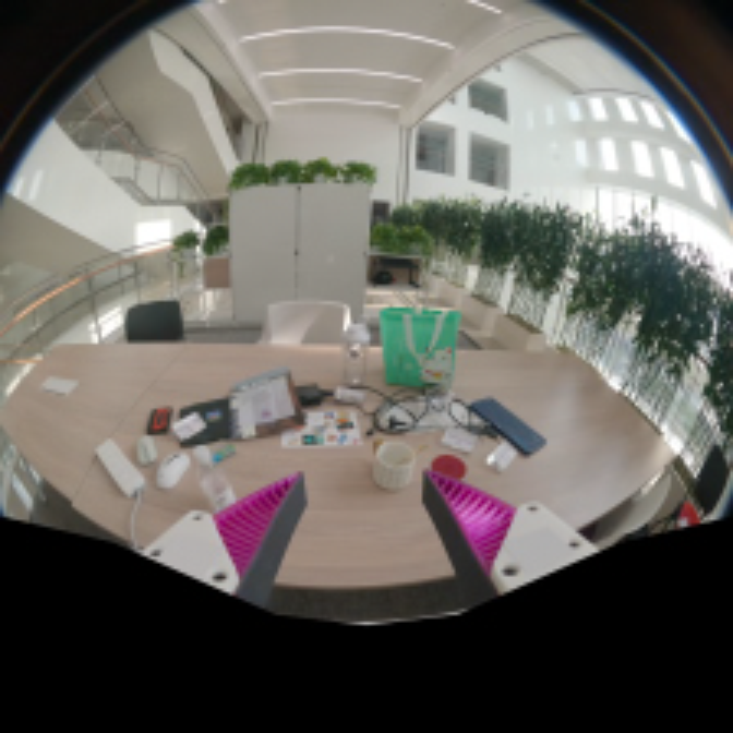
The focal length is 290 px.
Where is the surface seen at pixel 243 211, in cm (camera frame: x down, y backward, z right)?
(-163.4, -250.8, -132.2)

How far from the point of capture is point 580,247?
2.074m

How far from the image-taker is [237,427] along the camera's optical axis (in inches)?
27.74

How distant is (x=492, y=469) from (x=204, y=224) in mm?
7200

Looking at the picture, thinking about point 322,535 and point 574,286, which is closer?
point 322,535

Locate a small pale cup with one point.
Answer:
[394,463]

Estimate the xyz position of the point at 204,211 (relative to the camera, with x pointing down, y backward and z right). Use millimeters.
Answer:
(-3702, -5281, -3940)

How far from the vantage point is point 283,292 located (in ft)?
9.922

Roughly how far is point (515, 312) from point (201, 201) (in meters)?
6.890

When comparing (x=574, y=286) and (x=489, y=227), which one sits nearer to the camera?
(x=574, y=286)

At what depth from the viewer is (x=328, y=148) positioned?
20.751 ft

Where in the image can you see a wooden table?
(557,476)

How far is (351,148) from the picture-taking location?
6.400m

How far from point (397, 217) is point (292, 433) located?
6480mm

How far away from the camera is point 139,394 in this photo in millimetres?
772

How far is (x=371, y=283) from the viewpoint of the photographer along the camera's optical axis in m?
3.429

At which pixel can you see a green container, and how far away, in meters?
(410,345), 0.909 meters

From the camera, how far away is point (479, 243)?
362.6 cm

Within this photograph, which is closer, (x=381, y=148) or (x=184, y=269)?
(x=184, y=269)

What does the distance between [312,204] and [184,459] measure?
283.0cm
